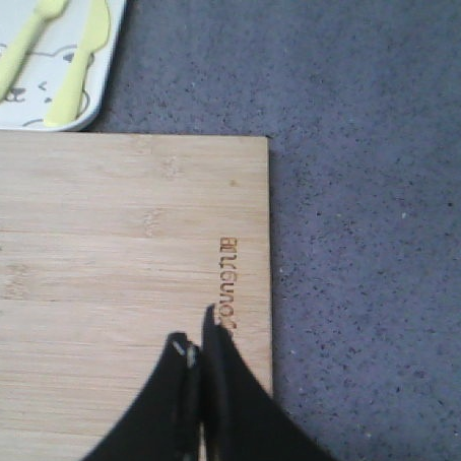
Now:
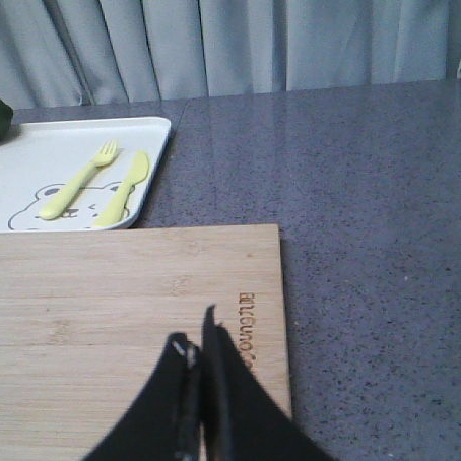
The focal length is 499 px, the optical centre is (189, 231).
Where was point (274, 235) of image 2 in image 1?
[263, 154]
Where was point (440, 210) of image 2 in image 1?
[451, 117]
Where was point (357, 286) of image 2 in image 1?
[350, 223]
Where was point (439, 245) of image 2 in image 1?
[444, 168]
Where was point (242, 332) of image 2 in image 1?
[222, 291]
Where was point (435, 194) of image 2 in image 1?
[448, 92]
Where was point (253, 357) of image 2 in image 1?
[234, 326]
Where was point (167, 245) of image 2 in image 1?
[137, 160]
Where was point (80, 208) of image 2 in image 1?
[28, 87]
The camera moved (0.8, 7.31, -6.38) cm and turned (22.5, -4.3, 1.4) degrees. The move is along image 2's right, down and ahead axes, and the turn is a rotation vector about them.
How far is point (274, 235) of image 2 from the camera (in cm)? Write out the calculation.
Same point in image 1: (263, 154)
Lens distortion: small
With the camera's turn undone = (263, 154) rotated by (-22.5, 4.3, -1.4) degrees = (304, 351)
Parallax in y = 351 - 235 = 116 px
Pixels from centre = 351 - 231 = 120 px
Depth = (focal length × move down - pixels from centre × move ahead) / parallax = (499 × 7.31 - 120 × (-6.38)) / 116 = (3647.69 - (-765.6)) / 116 = 4413.29 / 116 = 38.0 cm
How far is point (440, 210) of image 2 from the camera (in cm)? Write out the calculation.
Same point in image 1: (451, 117)
Lens distortion: small
With the camera's turn undone = (451, 117) rotated by (-22.5, 4.3, -1.4) degrees = (496, 308)
Parallax in y = 308 - 210 = 98 px
Pixels from centre = 308 - 231 = 77 px
Depth = (focal length × move down - pixels from centre × move ahead) / parallax = (499 × 7.31 - 77 × (-6.38)) / 98 = (3647.69 - (-491.26)) / 98 = 4138.95 / 98 = 42.2 cm
